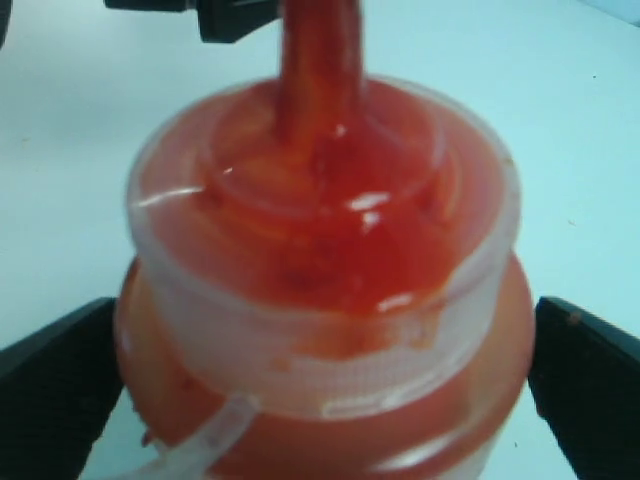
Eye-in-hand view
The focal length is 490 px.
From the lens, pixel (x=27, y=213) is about 30 centimetres away.
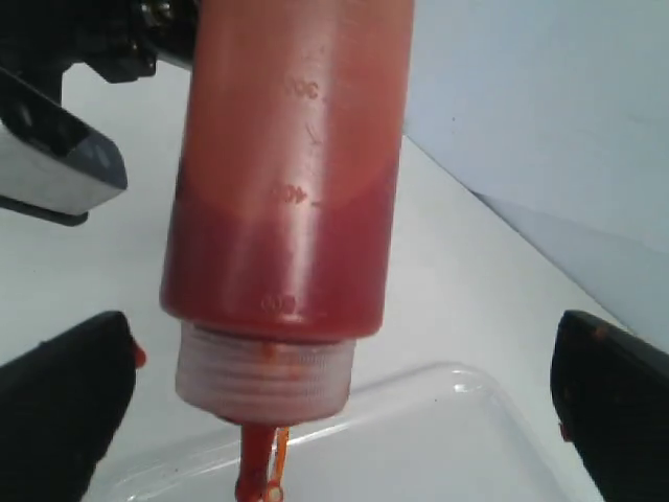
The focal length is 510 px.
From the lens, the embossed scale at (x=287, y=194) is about 11 centimetres away.
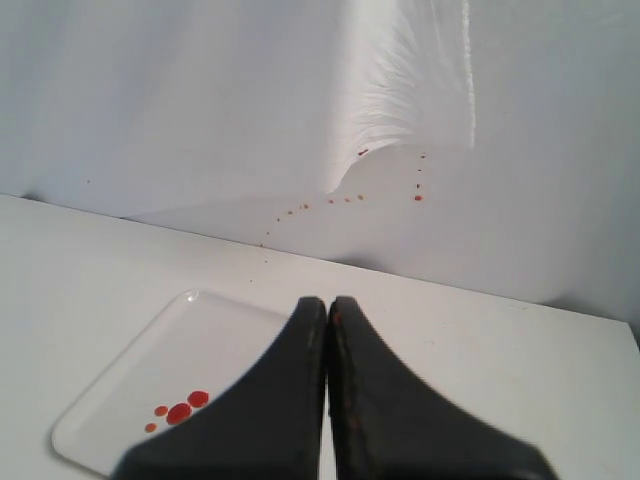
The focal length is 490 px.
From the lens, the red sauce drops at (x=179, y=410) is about 53 centimetres away.
